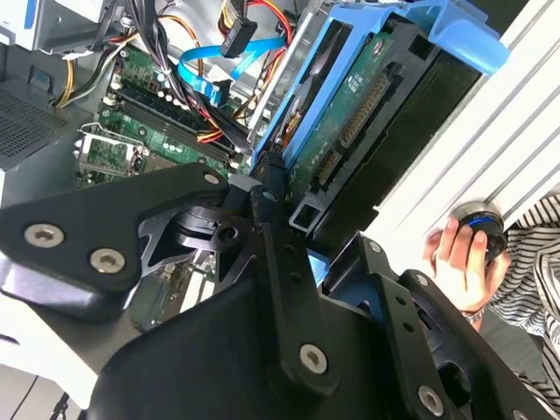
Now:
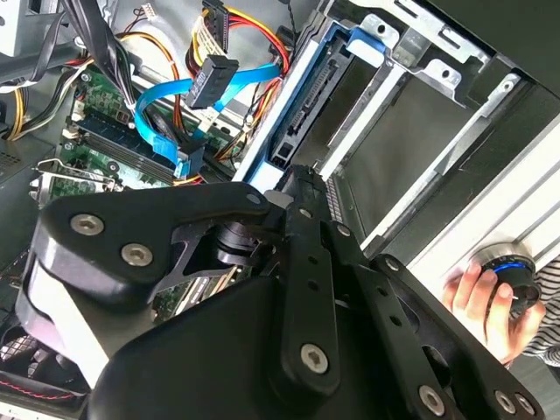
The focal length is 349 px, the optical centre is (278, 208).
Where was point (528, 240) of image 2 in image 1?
[496, 200]
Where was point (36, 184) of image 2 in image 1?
[79, 144]
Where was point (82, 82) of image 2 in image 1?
[120, 58]
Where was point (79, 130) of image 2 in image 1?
[116, 98]
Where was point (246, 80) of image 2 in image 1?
[259, 48]
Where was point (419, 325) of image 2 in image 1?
on the gripper
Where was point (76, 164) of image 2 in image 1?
[112, 128]
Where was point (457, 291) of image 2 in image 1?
[439, 245]
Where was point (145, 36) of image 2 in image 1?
[174, 18]
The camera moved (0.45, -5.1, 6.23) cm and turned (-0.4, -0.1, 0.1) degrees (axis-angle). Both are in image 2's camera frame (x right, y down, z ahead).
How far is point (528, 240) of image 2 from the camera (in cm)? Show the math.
Match in image 1: (496, 200)
Lens distortion: small
With the camera's turn undone = (496, 200) rotated by (0.4, 0.1, -0.1) degrees = (497, 197)
Shift in y = 197 - 240 = -43 px
Pixels from centre = 197 - 208 = -11 px
Depth = (focal length * move down - pixels from centre * move ahead) / shift = (349 * (-5.1) - (-11) * 6.23) / (-43) = (-1779.9 - (-68.53)) / (-43) = -1711.37 / (-43) = 39.8 cm
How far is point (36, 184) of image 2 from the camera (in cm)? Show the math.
Match in image 1: (79, 144)
Lens distortion: small
With the camera's turn undone = (79, 144) rotated by (0.4, 0.1, -0.1) degrees = (79, 142)
Shift in x = 79 - 36 = 43 px
Pixels from centre = 79 - 278 = -199 px
Depth = (focal length * move right - pixels from centre * move ahead) / shift = (349 * 0.45 - (-199) * 6.23) / 43 = (157.05 - (-1239.77)) / 43 = 1396.82 / 43 = 32.5 cm
